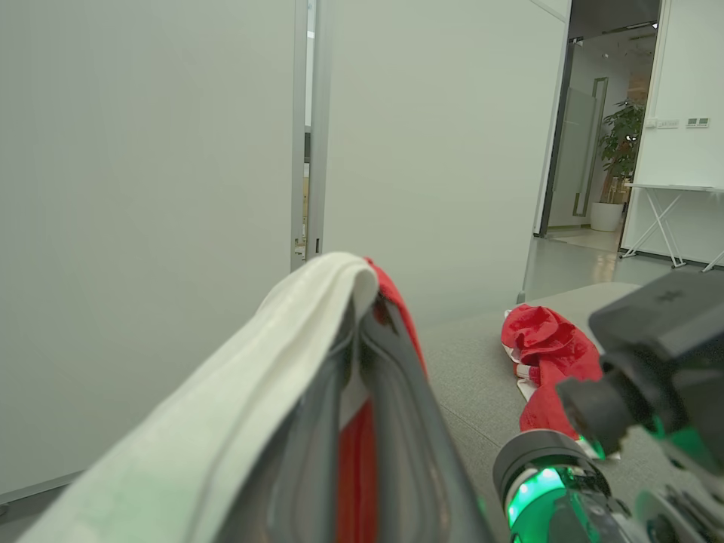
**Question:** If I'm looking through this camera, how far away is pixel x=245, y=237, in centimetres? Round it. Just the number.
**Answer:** 77

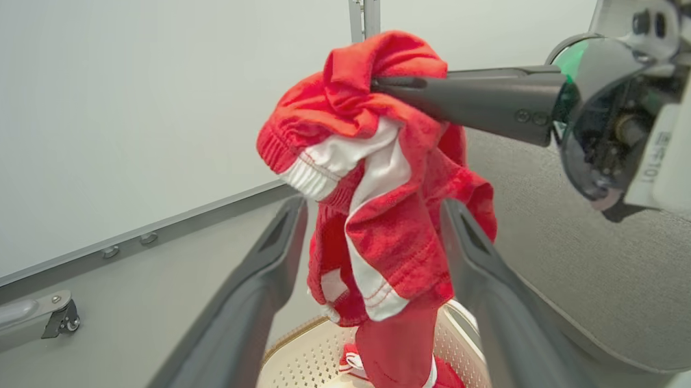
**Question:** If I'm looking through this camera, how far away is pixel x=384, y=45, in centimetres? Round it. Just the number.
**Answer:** 15

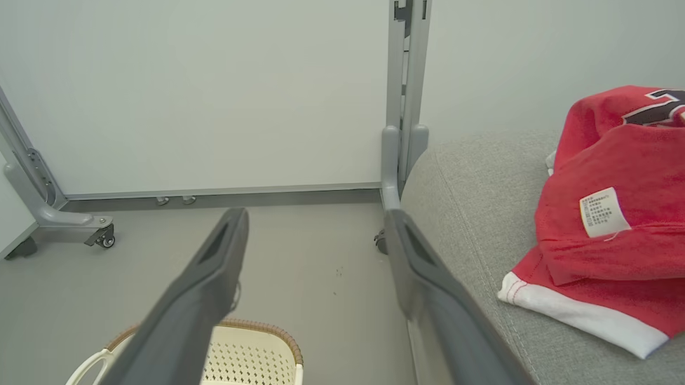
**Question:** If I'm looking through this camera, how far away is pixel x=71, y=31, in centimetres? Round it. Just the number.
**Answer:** 69

